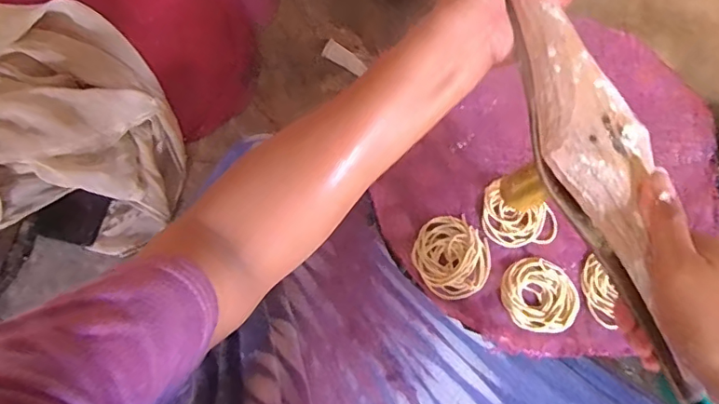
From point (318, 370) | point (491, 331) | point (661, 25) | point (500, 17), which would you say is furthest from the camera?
point (661, 25)

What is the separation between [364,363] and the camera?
51.7cm

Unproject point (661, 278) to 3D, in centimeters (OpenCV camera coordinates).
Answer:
(16.8, 4.3, 29.7)

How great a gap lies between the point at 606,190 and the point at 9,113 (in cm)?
75.2

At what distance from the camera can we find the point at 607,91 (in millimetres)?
343

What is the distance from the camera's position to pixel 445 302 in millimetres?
463

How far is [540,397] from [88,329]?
15.89 inches

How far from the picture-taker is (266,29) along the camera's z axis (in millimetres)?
874

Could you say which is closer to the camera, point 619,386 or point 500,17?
point 500,17

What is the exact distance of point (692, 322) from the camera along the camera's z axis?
28.3 cm

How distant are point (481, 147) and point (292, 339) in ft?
0.847

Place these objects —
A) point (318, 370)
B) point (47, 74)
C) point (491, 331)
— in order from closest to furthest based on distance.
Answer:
point (491, 331) → point (318, 370) → point (47, 74)

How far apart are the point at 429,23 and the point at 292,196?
0.487 feet

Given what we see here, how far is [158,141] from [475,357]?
53.5 cm

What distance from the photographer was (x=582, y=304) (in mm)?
474

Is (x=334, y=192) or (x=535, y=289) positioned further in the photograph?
(x=535, y=289)

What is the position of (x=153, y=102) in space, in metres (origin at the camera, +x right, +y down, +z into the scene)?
(-0.292, -0.140, 0.754)

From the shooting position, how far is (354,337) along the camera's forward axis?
528 millimetres

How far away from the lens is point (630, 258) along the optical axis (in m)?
0.317

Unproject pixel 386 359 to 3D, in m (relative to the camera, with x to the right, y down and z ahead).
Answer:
(0.026, 0.154, 0.519)

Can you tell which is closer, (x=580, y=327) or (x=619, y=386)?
(x=580, y=327)

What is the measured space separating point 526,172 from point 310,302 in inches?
9.64

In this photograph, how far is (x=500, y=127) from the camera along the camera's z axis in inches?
20.93
